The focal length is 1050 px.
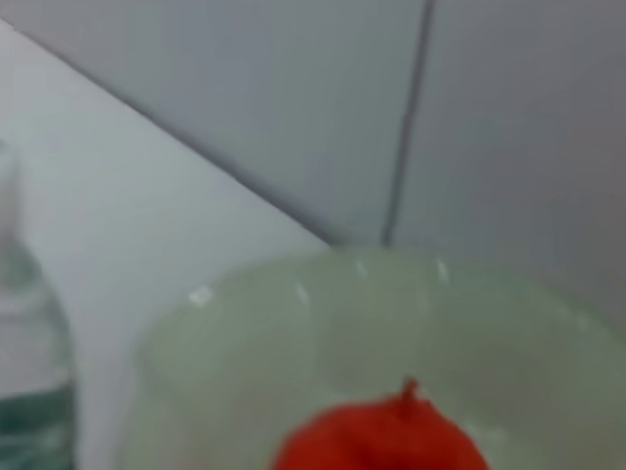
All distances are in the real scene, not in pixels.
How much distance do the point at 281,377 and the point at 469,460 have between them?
101mm

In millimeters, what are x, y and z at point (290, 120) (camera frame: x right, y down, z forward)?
(-12, -62, 565)

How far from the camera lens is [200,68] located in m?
0.61

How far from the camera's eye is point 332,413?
1.265ft

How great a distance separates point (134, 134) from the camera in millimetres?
643

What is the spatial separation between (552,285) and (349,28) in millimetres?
157

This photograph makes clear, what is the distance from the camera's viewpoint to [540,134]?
44.8 centimetres

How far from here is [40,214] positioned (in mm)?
564

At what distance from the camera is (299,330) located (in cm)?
45.2

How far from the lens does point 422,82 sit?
0.49 meters

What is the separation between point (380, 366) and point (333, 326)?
0.03 m

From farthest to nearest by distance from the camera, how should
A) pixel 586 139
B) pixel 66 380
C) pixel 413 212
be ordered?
pixel 413 212, pixel 586 139, pixel 66 380

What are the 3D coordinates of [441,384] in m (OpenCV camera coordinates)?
(0.057, 0.066, 0.467)

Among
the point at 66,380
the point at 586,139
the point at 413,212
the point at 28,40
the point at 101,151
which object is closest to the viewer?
the point at 66,380

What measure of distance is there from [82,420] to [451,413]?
15.7cm

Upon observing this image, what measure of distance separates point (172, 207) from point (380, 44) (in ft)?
0.52

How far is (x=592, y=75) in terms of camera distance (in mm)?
419

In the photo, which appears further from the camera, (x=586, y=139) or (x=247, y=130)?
(x=247, y=130)

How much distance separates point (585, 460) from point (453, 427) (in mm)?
75

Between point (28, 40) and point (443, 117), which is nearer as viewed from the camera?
point (443, 117)

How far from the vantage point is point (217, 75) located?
0.60m

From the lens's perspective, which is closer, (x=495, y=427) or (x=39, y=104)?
(x=495, y=427)

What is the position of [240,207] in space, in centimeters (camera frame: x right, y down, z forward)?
(-4.1, -1.6, 59.2)
